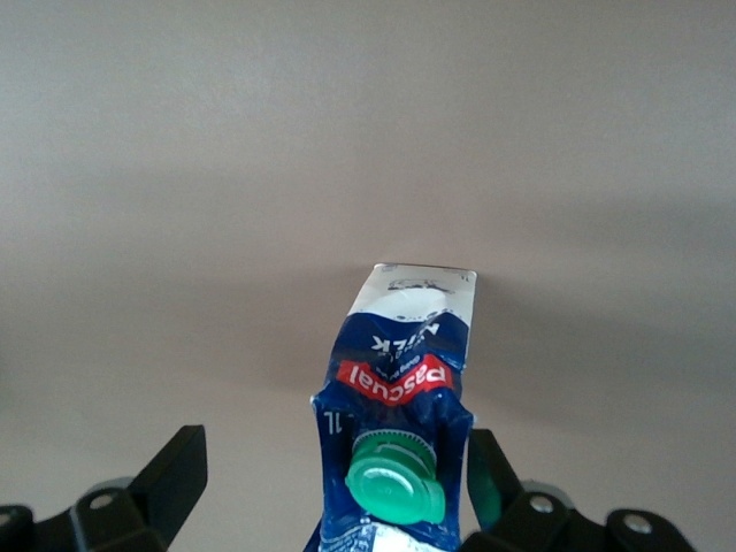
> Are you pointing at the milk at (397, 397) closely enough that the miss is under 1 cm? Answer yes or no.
no
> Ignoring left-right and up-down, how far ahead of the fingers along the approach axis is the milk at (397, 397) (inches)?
0.5 in
